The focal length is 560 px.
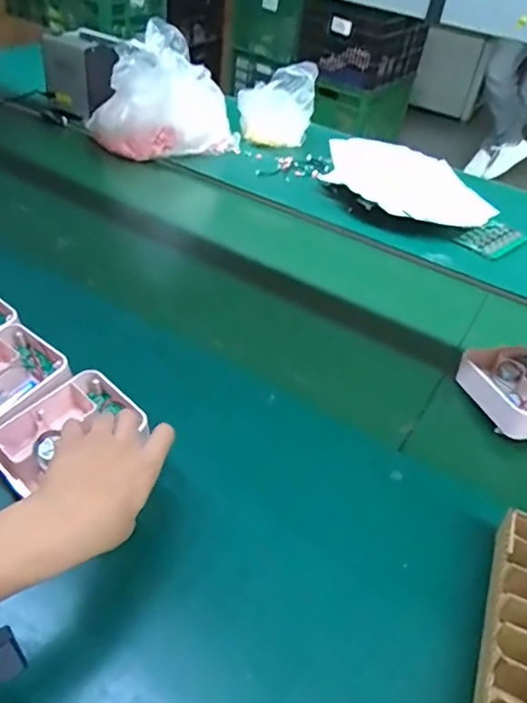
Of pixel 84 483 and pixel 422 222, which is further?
pixel 422 222

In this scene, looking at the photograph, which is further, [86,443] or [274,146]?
[274,146]

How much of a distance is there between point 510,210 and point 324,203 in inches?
14.00

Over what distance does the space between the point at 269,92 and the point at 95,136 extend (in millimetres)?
366

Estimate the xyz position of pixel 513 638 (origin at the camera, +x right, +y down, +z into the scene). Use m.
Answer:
(0.195, 0.223, 0.436)

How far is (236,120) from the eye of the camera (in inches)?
46.80

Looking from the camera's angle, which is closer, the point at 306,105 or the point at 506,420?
the point at 506,420

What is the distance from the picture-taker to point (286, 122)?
1.21 metres

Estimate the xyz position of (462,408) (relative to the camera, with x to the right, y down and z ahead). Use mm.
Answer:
(242, 69, 685)

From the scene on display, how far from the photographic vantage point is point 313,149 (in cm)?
123.9

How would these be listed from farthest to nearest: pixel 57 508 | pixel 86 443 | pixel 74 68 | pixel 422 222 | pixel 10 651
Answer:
pixel 74 68, pixel 422 222, pixel 86 443, pixel 57 508, pixel 10 651

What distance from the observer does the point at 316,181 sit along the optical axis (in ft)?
3.62

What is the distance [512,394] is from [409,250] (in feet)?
1.21

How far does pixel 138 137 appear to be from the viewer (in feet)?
3.63

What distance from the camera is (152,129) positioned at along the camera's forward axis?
109.4cm

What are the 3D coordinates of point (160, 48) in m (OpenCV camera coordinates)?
(-0.176, -0.517, 0.958)

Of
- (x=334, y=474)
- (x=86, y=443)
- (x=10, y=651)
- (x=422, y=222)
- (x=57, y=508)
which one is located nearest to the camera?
(x=10, y=651)

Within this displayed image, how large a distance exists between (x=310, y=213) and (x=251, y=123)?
26.6 cm

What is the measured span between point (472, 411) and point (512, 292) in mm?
311

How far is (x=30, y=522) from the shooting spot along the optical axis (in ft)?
1.22

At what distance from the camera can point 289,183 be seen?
1116mm

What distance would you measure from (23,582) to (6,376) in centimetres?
26.7

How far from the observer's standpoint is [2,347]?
1.956ft
